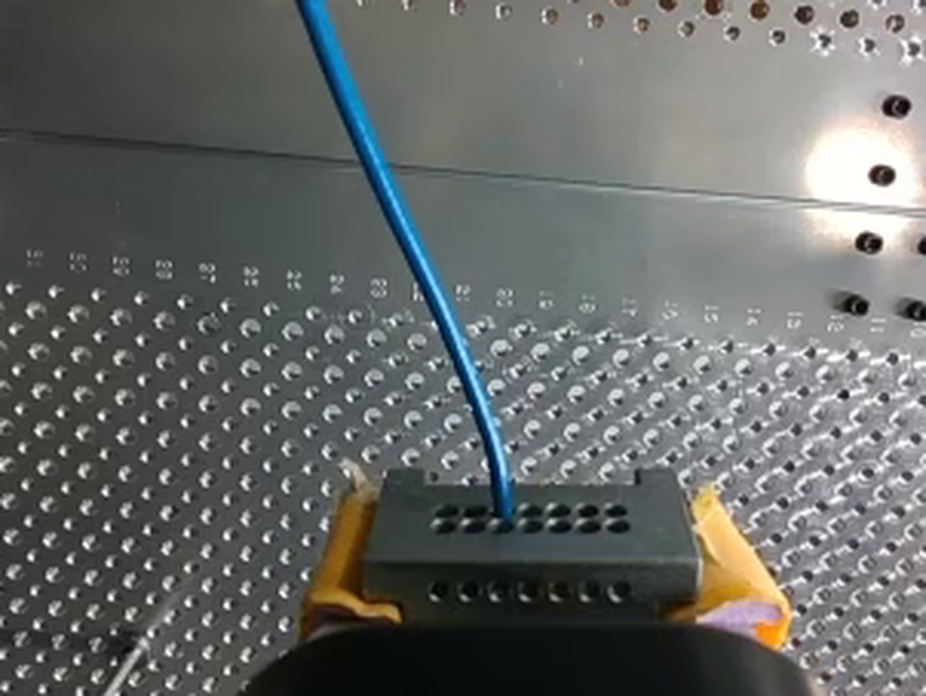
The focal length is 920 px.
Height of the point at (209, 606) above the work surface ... 0.000 metres.
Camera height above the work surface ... 0.432 metres.
